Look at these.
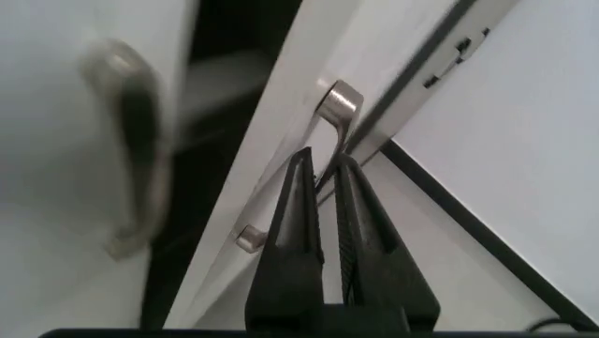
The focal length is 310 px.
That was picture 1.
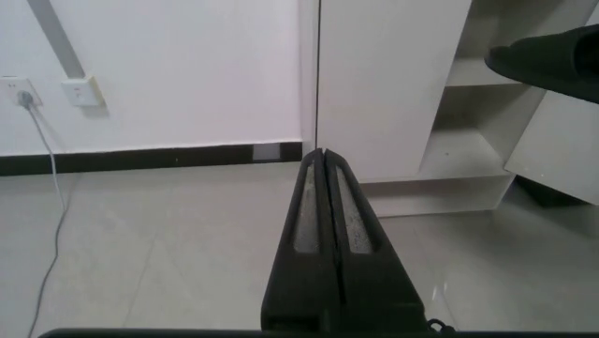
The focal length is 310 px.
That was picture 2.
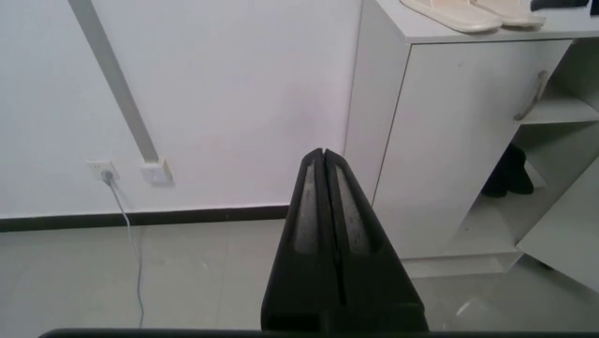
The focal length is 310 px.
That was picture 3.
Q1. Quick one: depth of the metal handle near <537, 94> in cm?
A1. approx. 42.3 cm

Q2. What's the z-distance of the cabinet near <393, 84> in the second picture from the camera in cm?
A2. approx. 48.0 cm

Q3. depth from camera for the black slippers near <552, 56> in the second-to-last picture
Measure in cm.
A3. approx. 24.0 cm

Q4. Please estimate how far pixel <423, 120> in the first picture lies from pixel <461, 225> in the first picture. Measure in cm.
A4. approx. 42.4 cm

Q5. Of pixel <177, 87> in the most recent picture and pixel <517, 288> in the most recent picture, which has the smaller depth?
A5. pixel <177, 87> in the most recent picture

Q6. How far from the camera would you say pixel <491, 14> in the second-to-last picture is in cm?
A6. approx. 63.6 cm

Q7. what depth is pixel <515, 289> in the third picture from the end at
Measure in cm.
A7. approx. 104.8 cm

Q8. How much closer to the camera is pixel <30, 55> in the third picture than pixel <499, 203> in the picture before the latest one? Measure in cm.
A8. 13.9 cm

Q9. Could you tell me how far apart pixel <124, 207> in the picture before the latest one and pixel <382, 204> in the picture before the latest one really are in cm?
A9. approx. 60.4 cm

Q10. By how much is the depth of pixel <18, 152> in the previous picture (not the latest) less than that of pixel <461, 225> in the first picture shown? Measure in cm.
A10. 35.8 cm

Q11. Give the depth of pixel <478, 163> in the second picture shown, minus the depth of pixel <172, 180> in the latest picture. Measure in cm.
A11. -16.5 cm

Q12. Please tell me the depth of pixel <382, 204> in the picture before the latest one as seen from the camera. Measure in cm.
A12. approx. 69.6 cm

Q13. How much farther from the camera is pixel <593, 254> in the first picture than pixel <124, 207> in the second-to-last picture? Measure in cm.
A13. 16.6 cm

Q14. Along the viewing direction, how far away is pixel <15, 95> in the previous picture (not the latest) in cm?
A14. approx. 66.4 cm

